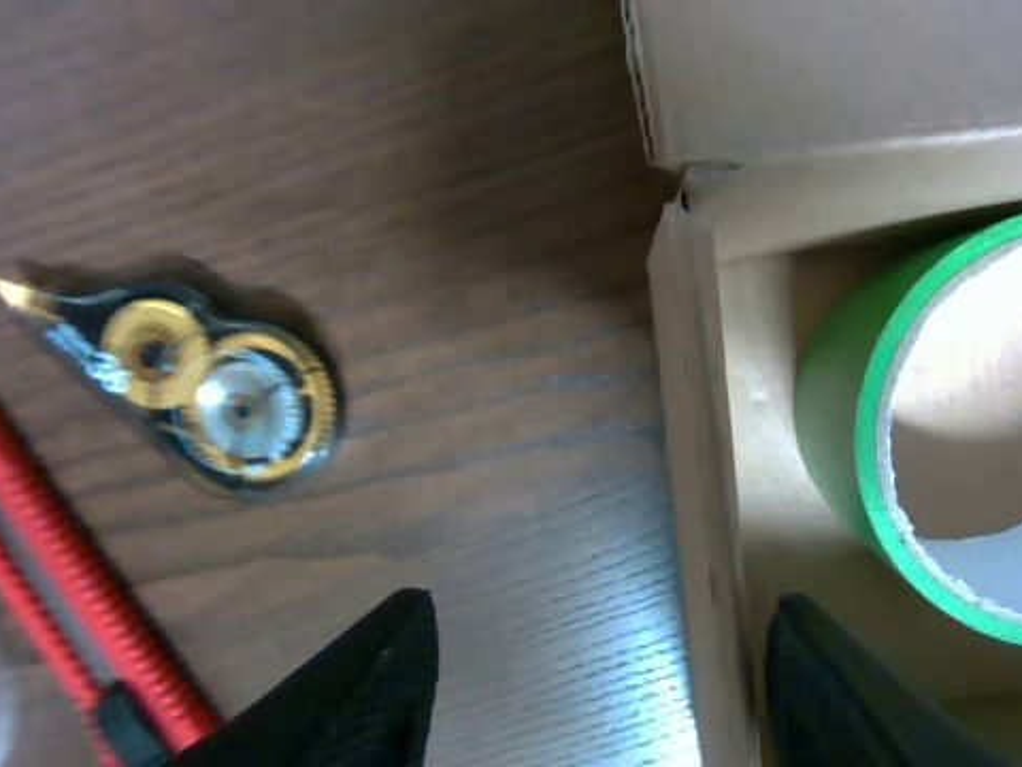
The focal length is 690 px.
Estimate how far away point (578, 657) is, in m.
0.199
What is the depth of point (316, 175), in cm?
19.9
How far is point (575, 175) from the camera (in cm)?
19.7
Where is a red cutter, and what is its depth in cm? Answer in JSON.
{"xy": [103, 648], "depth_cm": 19.3}
